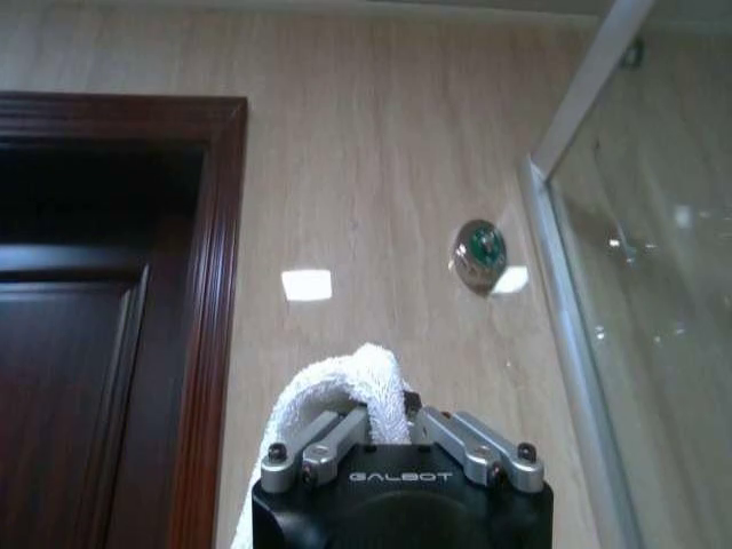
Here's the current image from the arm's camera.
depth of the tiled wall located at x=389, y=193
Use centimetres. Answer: 62.9
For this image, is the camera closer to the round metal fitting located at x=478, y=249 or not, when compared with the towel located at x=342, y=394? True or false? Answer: false
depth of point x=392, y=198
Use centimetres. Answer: 62.6
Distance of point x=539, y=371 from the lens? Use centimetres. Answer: 57.3
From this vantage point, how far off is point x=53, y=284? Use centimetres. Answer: 57.7
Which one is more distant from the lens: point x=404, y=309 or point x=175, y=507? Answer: point x=404, y=309
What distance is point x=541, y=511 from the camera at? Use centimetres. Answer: 12.0
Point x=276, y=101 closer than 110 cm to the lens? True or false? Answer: true
